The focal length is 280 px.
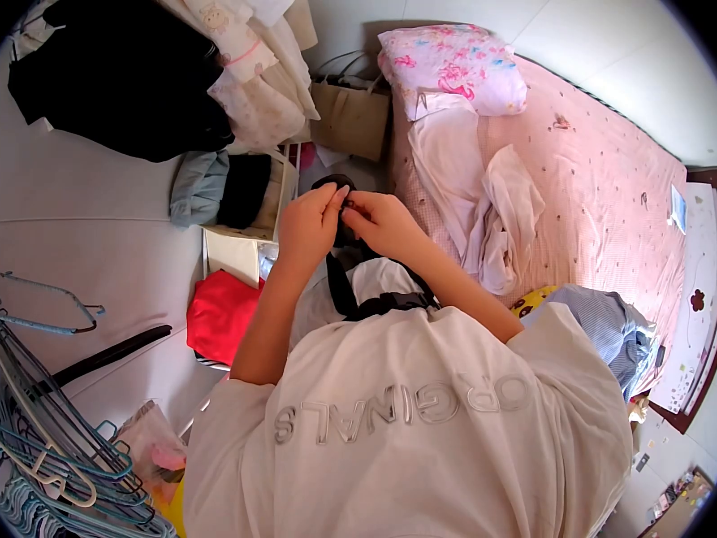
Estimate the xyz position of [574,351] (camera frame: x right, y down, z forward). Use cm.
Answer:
(20.6, 7.4, 19.2)

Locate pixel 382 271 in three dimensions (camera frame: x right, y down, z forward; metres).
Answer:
(0.036, 0.003, 0.415)

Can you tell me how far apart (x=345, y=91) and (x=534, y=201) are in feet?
2.576

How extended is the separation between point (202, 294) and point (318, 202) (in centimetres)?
79.9

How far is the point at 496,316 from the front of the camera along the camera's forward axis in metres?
0.301

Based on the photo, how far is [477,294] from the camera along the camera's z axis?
301 mm

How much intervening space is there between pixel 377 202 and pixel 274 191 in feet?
2.170

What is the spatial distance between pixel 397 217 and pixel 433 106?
50.7 centimetres

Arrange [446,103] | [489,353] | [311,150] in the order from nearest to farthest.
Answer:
1. [489,353]
2. [446,103]
3. [311,150]

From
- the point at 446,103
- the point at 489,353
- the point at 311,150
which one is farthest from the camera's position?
the point at 311,150

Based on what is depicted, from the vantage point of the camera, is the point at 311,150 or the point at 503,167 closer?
the point at 503,167

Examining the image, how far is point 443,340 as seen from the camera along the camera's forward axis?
202mm

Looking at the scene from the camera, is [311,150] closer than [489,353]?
No

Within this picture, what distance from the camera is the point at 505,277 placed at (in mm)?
604

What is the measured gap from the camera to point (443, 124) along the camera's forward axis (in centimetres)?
67.3

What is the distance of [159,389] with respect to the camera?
641 mm

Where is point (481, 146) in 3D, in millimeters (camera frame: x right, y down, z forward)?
(364, -364, 699)

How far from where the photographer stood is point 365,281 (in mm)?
410

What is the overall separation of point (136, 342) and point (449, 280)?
845mm

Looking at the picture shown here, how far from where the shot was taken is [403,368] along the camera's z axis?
0.199 metres

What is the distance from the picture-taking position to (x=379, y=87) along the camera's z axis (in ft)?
3.061

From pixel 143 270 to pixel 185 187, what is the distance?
0.302m
